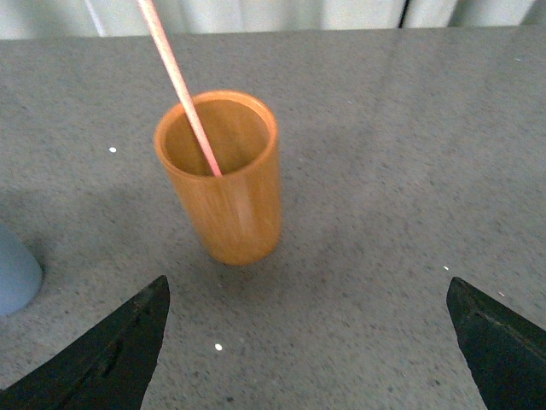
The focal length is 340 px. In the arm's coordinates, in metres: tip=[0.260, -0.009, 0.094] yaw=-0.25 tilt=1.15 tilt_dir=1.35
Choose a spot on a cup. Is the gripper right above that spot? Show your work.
Cup: pixel (234, 207)
Spot straight below the gripper: (295, 385)
Error right in the picture ≈ -0.038 m
Error up in the picture ≈ 0.086 m
Picture right, in the arm's axes = (cos(yaw), sin(yaw)) = (cos(-0.25), sin(-0.25)) = (0.969, -0.247)
Picture up, in the arm's axes = (-sin(yaw), cos(yaw)) = (0.247, 0.969)
Move = error right × picture right + error up × picture up = -0.038 × (0.969, -0.247) + 0.086 × (0.247, 0.969) = (-0.016, 0.093) m
New position = tip + move = (0.260, -0.009) + (-0.016, 0.093) = (0.244, 0.084) m
Distance to move = √((-0.016)² + 0.093²) = 0.094 m
Lined up (within 0.02 m)? 0.094 ≥ 0.02, so no
